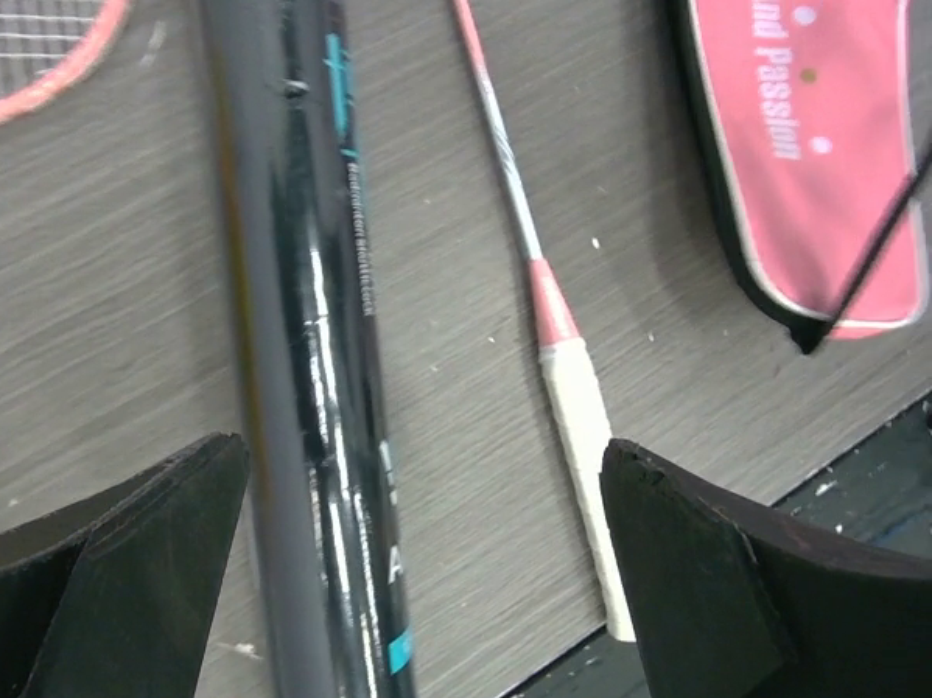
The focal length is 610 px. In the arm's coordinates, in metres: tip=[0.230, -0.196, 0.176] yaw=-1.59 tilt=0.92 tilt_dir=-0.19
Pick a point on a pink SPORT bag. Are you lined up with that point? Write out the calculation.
Pink SPORT bag: pixel (795, 84)
Spot straight below the gripper: (367, 426)
Gap right in the image ≈ 0.224 m
Gap up in the image ≈ 0.175 m
Image right, in the arm's axes = (cos(yaw), sin(yaw)) = (cos(-1.59), sin(-1.59)) = (-0.019, -1.000)
Image up, in the arm's axes = (-sin(yaw), cos(yaw)) = (1.000, -0.019)
Move = gap right × image right + gap up × image up = 0.224 × (-0.019, -1.000) + 0.175 × (1.000, -0.019) = (0.171, -0.227) m
Target = tip + move = (0.230, -0.196) + (0.171, -0.227) = (0.401, -0.423) m
Distance to move = √(0.171² + (-0.227)²) = 0.284 m
Lined up (within 0.02 m)? 0.284 ≥ 0.02, so no
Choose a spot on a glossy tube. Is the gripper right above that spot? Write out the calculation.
Glossy tube: pixel (280, 92)
Spot straight below the gripper: (367, 426)
Gap right in the image ≈ -0.035 m
Gap up in the image ≈ 0.129 m
Image right, in the arm's axes = (cos(yaw), sin(yaw)) = (cos(-1.59), sin(-1.59)) = (-0.019, -1.000)
Image up, in the arm's axes = (-sin(yaw), cos(yaw)) = (1.000, -0.019)
Move = gap right × image right + gap up × image up = -0.035 × (-0.019, -1.000) + 0.129 × (1.000, -0.019) = (0.130, 0.033) m
Target = tip + move = (0.230, -0.196) + (0.130, 0.033) = (0.360, -0.163) m
Distance to move = √(0.130² + 0.033²) = 0.134 m
Lined up (within 0.02 m)? 0.134 ≥ 0.02, so no
